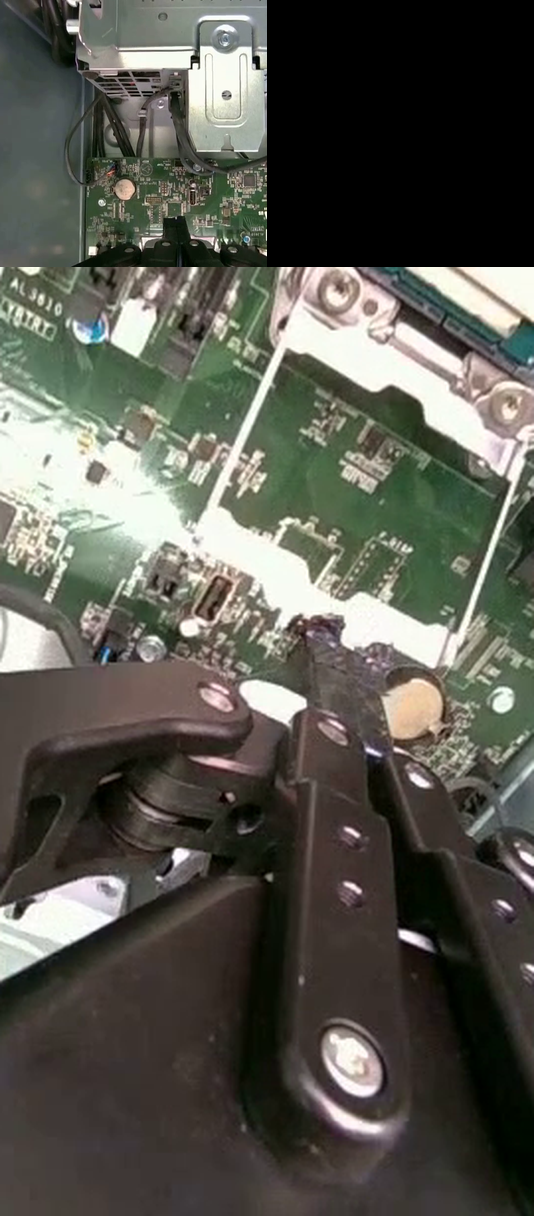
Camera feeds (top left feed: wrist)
[INFO] the coin battery at x=125, y=188 width, estimated (cm): 2.1
[INFO] farther of the coin battery at x=125, y=188 and the metal drive cage at x=225, y=83: coin battery
